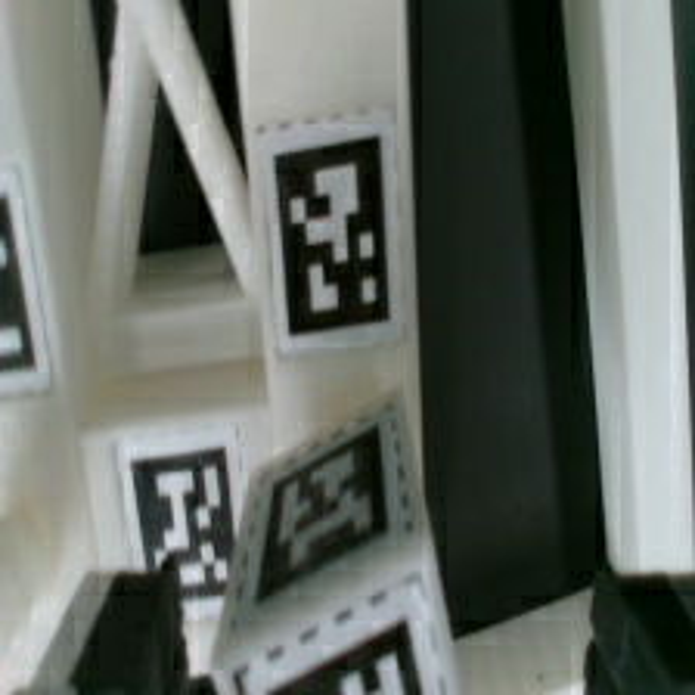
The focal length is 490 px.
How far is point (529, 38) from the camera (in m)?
0.179
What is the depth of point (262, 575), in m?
0.073
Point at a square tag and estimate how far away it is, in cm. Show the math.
Position in the image: (330, 206)
Edge pixels: (270, 239), (394, 228)
Size in pixels = sqrt((394 - 270)**2 + (239 - 228)**2) = 124 px
Real size ~ 2.4 cm
Depth = focal length * real size / size in pixels = 490 * 2.4 / 124 = 9.5 cm
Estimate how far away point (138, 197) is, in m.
0.110
